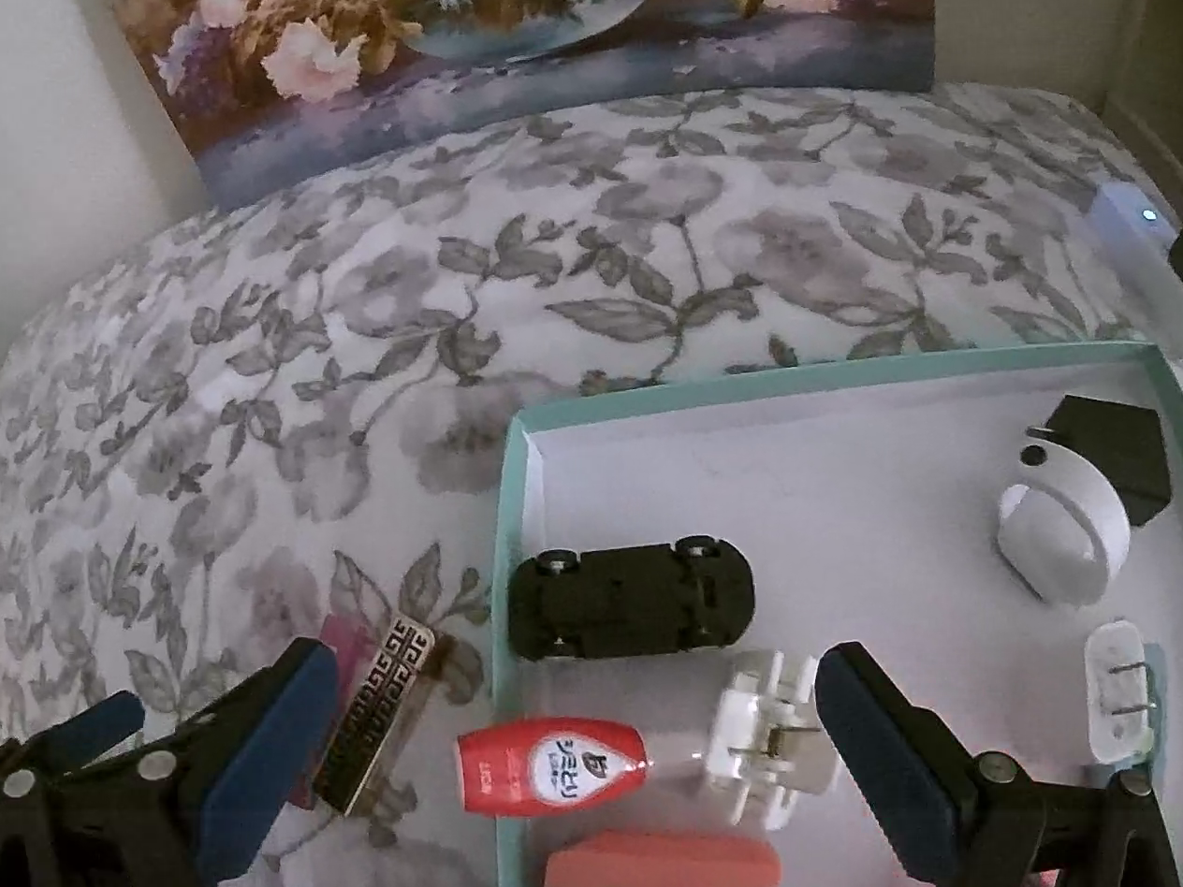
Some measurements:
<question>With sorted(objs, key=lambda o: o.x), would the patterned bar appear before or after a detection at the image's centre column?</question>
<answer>Before.</answer>
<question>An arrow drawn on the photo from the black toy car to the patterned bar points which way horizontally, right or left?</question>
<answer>Left.</answer>
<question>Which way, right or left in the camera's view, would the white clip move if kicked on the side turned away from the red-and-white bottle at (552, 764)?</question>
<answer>Left.</answer>
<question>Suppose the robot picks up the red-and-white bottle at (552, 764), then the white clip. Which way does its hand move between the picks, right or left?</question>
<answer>Right.</answer>
